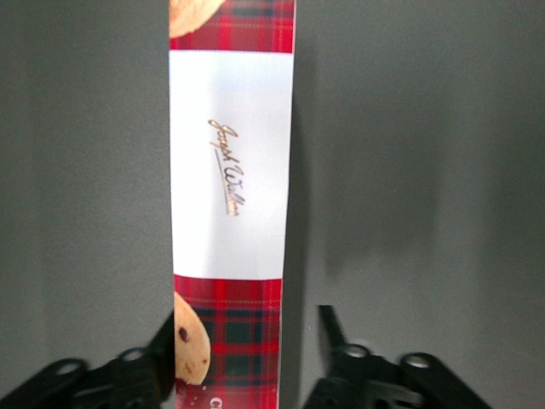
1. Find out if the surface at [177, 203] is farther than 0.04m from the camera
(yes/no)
Yes
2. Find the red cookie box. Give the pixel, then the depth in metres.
[228, 195], 0.10m
